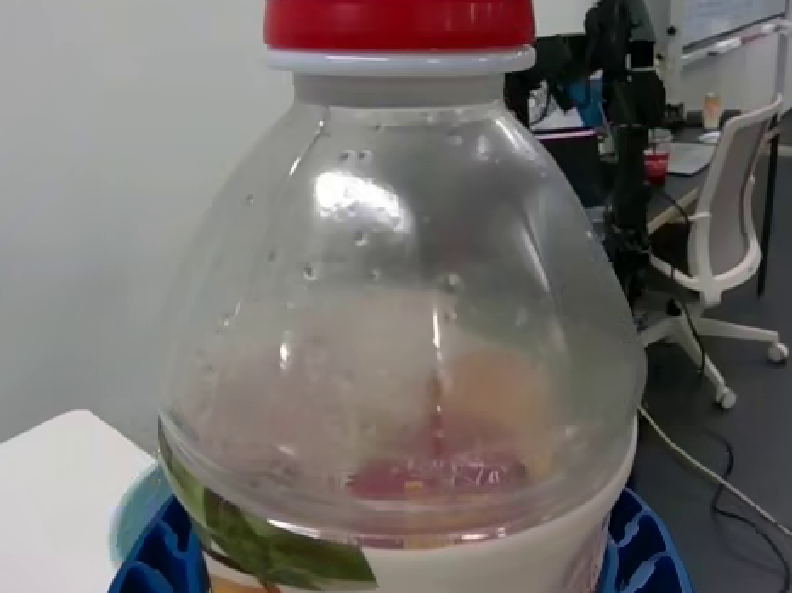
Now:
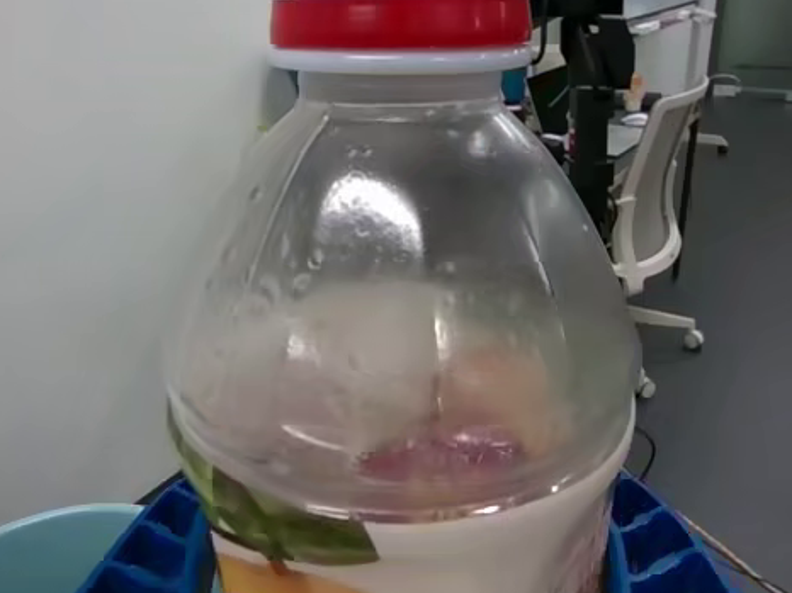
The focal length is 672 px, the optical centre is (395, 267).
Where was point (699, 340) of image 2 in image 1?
[783, 354]
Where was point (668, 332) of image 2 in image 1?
[749, 345]
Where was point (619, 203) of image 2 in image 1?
[693, 219]
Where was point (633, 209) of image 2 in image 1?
[708, 225]
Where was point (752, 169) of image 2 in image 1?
out of view
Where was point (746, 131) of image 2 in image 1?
out of view
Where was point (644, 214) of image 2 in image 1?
[721, 229]
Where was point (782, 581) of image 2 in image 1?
out of view
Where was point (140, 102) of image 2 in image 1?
[253, 140]
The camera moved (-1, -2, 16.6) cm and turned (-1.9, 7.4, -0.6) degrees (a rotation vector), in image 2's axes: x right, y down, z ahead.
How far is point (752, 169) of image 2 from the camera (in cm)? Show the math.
Match in image 1: out of view, so can't triangulate
Depth by eye ≈ 411.0 cm
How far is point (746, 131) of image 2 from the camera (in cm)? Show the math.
Match in image 1: out of view, so can't triangulate
Depth by eye ≈ 492.7 cm
